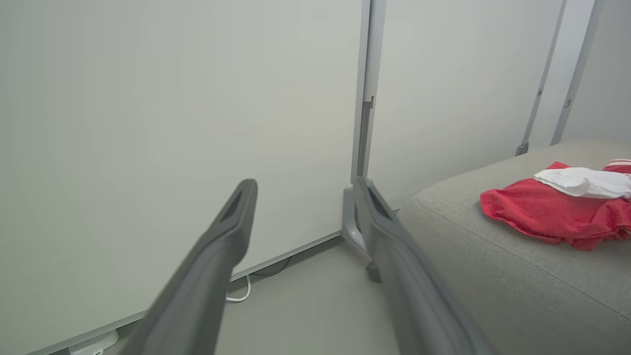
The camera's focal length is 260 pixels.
Q1. The grey upright post at [368, 92] is how far from the camera?
A1. 71.8 cm

Q2. The pale wall panel at [136, 118] is how far from the camera?
A2. 44.7 cm

Q3. The spot at [555, 93] is how far from the camera?
A3. 113.1 cm

Q4. The spot at [510, 323] is how far from the camera?
A4. 36.4 cm

Q5. The spot at [462, 237] is how far from the camera?
A5. 43.6 cm

Q6. The spot at [348, 115] is how far from the camera?
A6. 70.3 cm

